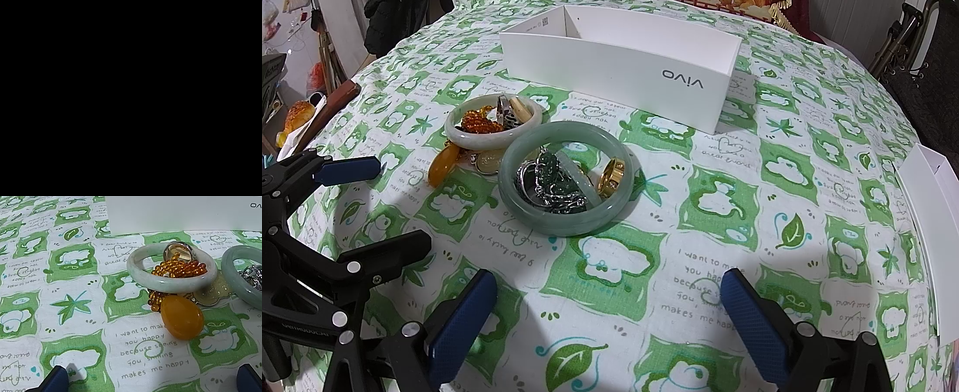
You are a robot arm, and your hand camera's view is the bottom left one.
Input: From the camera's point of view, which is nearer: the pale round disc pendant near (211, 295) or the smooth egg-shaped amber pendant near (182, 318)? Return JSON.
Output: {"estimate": "smooth egg-shaped amber pendant"}
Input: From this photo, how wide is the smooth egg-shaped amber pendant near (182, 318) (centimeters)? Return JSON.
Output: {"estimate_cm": 3.2}
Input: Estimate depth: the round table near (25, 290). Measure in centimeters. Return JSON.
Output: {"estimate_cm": 14.8}
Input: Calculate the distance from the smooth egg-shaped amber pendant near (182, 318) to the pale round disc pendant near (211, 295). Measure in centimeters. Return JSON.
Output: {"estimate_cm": 3.7}
